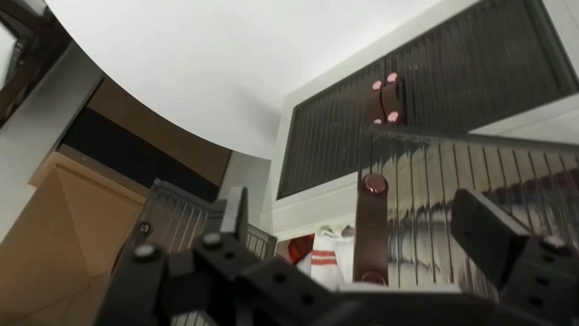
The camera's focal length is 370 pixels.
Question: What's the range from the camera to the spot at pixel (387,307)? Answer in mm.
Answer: 91 mm.

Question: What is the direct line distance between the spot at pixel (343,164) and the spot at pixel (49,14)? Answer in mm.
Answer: About 1117 mm, straight-line.

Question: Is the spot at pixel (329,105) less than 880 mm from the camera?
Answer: yes

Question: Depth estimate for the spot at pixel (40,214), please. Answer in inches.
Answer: That's 44 in.

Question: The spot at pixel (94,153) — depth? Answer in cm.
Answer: It's about 119 cm away.

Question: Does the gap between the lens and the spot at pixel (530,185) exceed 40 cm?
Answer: no

